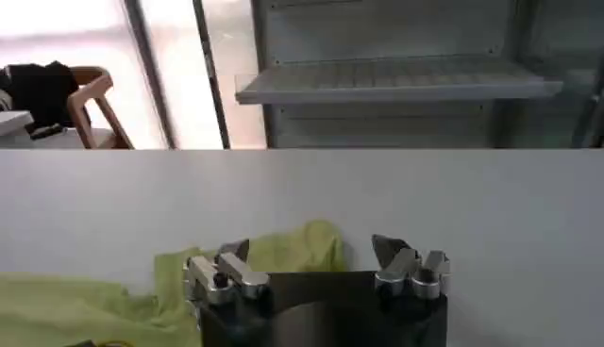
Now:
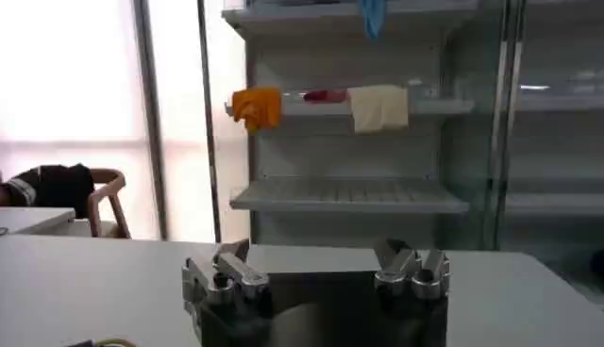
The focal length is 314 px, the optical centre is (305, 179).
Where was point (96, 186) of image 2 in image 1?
[79, 86]
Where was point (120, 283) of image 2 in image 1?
[54, 226]
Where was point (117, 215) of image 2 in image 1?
[111, 121]
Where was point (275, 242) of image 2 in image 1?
[295, 144]
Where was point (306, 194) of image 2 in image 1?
[333, 81]
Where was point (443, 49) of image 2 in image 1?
out of view
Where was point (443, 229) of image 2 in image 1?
[503, 121]
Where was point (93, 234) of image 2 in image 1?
[85, 145]
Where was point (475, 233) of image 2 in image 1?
[564, 123]
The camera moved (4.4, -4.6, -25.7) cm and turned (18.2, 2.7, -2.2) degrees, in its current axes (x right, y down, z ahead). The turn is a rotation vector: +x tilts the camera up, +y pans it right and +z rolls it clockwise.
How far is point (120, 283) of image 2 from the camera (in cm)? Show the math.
In image 1: (54, 226)
Lens distortion: small
Without the rotation = (54, 226) rotated by (-18.2, -2.7, 2.2) degrees = (-4, 330)
Disparity in x = -4 − 120 = -124 px
Pixels from centre = -4 − 305 = -309 px
Depth = (focal length × move right − pixels from centre × move ahead) / disparity = (314 × 4.4 − (-309) × (-25.7)) / (-124) = (1381.6 − 7941.3) / (-124) = -6559.7 / (-124) = 52.9 cm
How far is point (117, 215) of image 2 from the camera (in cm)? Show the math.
In image 1: (111, 121)
Lens distortion: small
Without the rotation = (111, 121) rotated by (-18.2, -2.7, 2.2) degrees = (93, 214)
Disparity in x = 93 − 117 = -24 px
Pixels from centre = 93 − 305 = -212 px
Depth = (focal length × move right − pixels from centre × move ahead) / disparity = (314 × 4.4 − (-212) × (-25.7)) / (-24) = (1381.6 − 5448.4) / (-24) = -4066.8 / (-24) = 169.5 cm
